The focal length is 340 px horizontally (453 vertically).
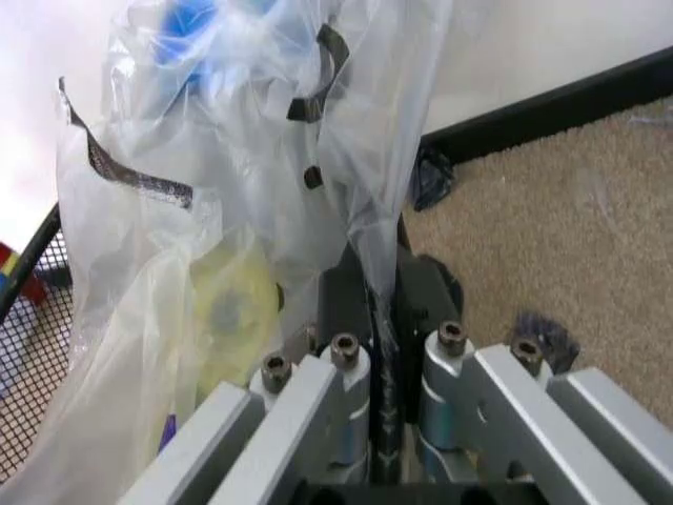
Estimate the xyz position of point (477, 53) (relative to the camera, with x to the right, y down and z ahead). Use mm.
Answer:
(166, -172, 384)

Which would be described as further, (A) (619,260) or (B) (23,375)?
(B) (23,375)

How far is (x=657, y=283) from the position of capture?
1.095ft

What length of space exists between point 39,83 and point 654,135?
78.4 centimetres

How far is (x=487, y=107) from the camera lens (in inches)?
16.87

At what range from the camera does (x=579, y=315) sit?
34.6 centimetres

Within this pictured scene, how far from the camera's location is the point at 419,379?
9.8 cm

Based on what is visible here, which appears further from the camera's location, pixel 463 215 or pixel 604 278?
pixel 463 215

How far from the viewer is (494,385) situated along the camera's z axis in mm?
73

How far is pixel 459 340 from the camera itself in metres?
0.088

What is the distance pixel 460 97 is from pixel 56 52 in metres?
0.512

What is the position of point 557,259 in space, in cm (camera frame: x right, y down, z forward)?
(25.3, 0.5, 37.6)

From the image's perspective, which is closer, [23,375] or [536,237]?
[536,237]

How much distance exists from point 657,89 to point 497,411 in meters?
0.511

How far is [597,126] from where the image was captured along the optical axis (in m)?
0.421

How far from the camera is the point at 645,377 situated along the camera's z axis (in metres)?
0.308

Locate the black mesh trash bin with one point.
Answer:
[24, 348]
